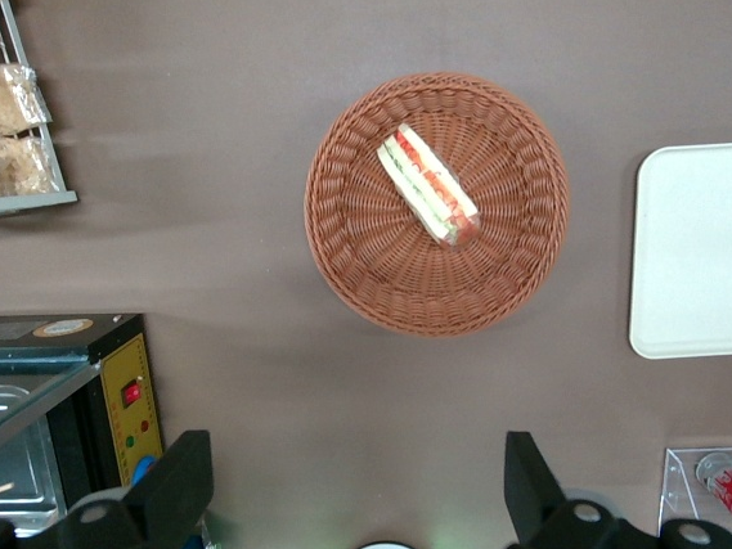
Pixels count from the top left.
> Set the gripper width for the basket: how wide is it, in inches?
11
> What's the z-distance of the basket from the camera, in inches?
24
